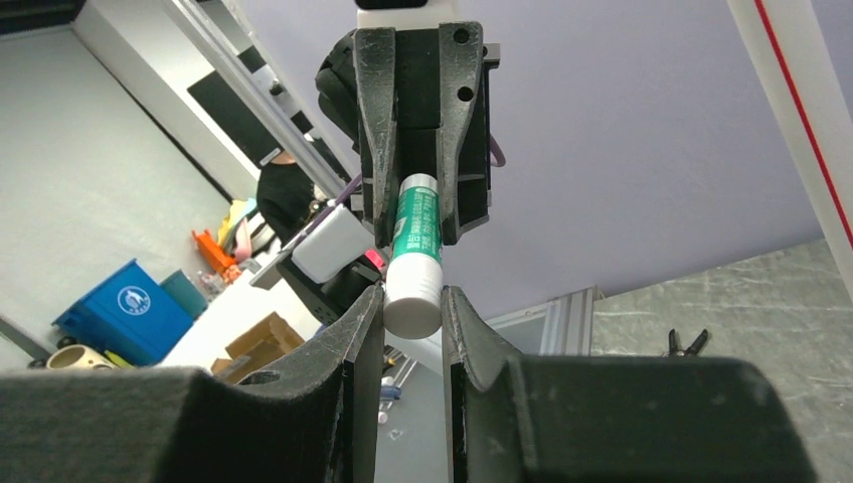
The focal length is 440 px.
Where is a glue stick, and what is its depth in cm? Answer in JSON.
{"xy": [412, 281], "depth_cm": 13.7}
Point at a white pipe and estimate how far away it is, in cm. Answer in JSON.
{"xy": [777, 24], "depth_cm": 18.9}
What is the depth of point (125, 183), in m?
2.886
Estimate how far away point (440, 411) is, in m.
0.783
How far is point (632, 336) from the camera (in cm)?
65.2
